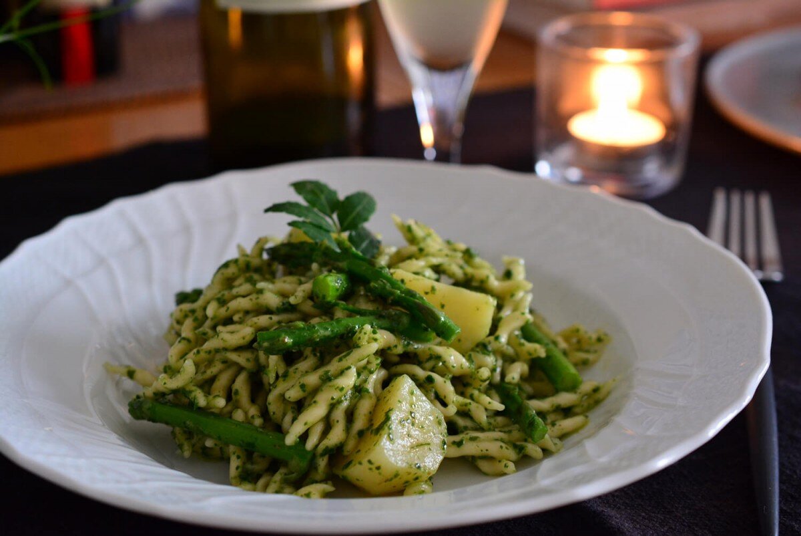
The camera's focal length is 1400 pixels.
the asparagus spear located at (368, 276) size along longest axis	0.064 metres
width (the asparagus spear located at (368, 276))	0.009 metres
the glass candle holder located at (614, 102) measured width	0.072 metres
